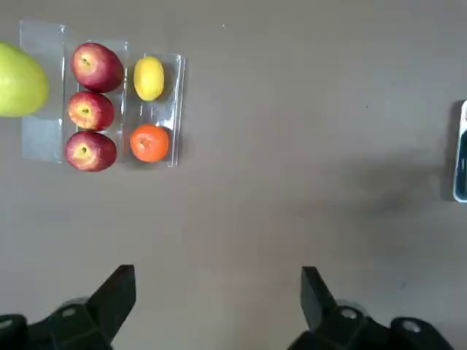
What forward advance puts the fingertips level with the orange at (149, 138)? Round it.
40 cm.
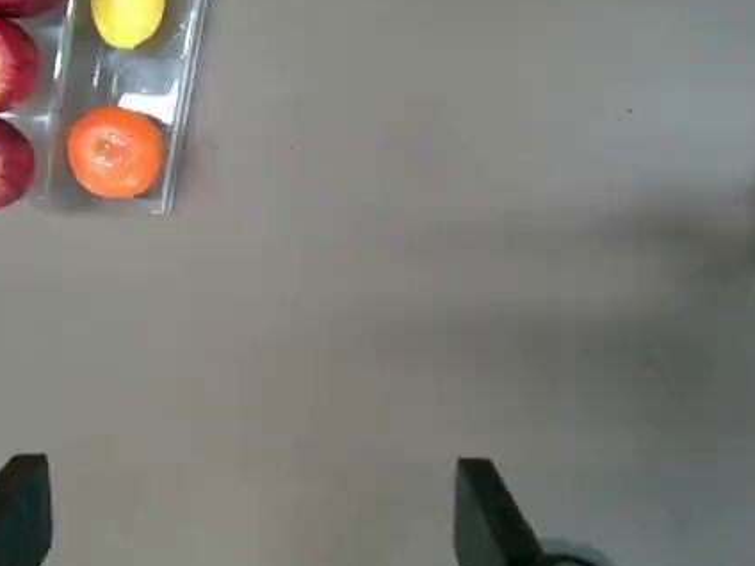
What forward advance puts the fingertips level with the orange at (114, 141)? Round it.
40 cm.
